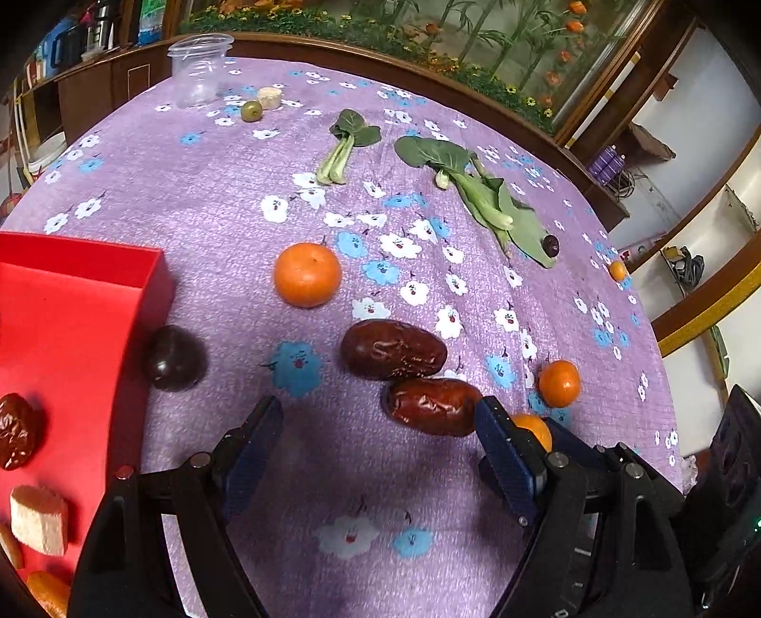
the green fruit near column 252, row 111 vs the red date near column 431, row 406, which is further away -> green fruit
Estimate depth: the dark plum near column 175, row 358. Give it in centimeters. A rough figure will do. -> 10
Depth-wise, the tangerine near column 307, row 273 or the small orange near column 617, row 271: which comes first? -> tangerine
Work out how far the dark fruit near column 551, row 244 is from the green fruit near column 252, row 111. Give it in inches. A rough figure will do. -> 13
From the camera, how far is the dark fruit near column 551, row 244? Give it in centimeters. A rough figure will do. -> 27
